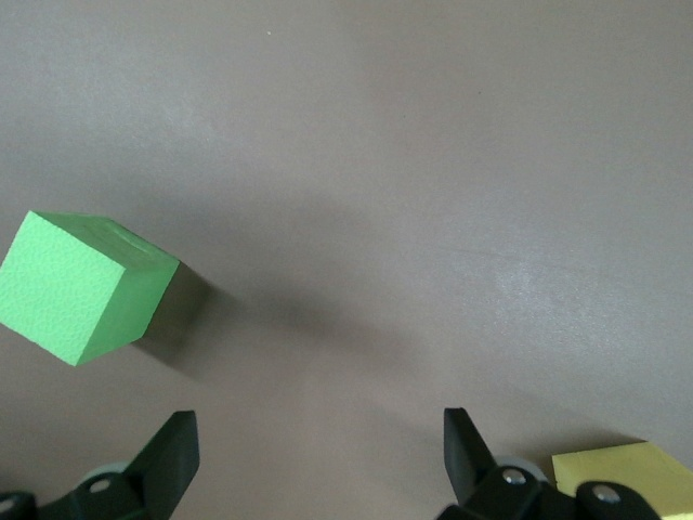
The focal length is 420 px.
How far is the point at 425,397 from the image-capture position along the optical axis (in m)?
0.26

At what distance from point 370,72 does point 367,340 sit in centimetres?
16.7

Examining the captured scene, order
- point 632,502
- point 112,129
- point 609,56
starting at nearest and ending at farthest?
point 632,502 → point 609,56 → point 112,129

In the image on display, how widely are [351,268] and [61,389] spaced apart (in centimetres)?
21.3

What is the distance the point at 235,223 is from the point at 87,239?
83 millimetres

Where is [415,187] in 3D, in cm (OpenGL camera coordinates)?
(4.1, 4.6, -25.9)

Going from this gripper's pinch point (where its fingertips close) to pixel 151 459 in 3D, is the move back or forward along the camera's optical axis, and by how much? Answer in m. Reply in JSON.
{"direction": "back", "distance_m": 0.048}

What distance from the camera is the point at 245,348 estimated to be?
0.887 ft

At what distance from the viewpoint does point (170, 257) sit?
0.885 ft

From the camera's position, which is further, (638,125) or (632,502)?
(638,125)

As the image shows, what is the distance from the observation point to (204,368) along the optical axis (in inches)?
10.75

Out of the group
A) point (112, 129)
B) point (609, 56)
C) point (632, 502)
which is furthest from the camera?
point (112, 129)

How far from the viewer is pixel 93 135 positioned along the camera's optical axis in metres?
0.27

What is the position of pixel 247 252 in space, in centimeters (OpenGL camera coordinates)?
(-6.5, 0.6, -26.8)

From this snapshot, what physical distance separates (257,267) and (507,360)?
16.8 centimetres

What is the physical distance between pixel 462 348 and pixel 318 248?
109mm

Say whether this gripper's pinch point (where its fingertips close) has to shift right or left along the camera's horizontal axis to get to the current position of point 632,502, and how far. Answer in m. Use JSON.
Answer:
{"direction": "right", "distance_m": 0.074}

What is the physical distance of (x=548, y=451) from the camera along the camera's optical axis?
0.26 meters

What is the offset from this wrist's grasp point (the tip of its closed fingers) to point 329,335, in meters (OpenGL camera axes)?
(-0.001, 0.013, -0.103)

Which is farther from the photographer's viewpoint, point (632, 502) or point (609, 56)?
point (609, 56)

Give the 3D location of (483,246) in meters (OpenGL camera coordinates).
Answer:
(0.083, 0.009, -0.258)

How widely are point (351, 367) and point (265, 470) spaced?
8.9cm

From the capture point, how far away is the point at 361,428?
267 millimetres

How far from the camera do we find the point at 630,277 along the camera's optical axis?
0.829ft

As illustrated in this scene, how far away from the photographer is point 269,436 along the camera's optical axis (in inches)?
10.68

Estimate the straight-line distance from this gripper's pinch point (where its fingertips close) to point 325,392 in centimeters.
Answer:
10.7
